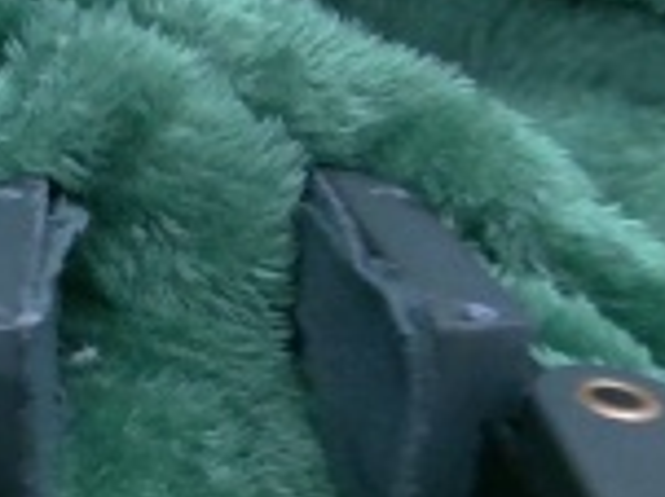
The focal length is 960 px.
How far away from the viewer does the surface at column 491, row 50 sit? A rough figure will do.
11 centimetres.
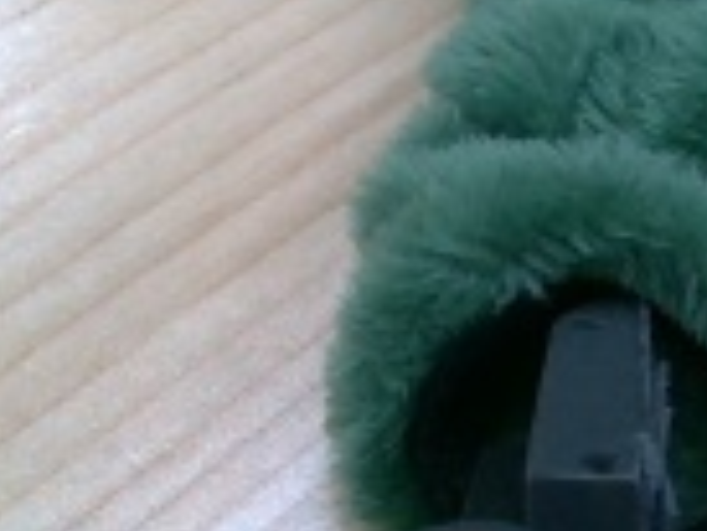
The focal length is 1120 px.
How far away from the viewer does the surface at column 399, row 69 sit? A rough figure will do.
14 centimetres.
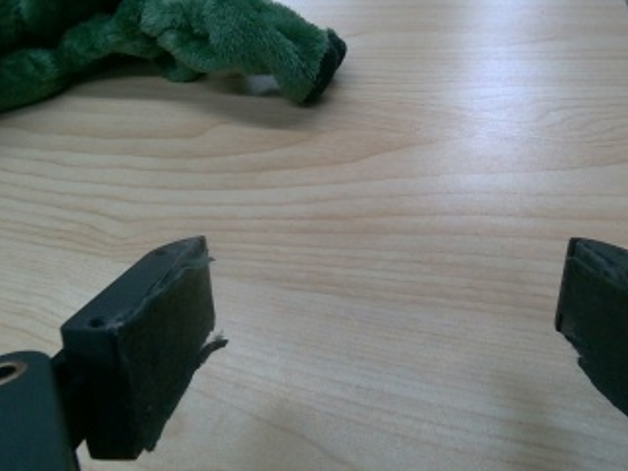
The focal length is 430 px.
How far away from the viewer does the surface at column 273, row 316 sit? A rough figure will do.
14 centimetres.
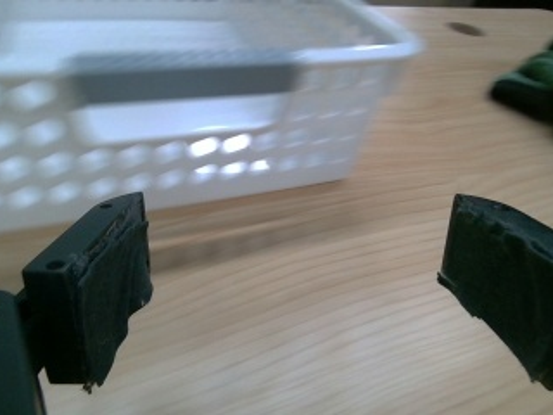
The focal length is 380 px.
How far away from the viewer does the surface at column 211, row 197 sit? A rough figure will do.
19 centimetres.
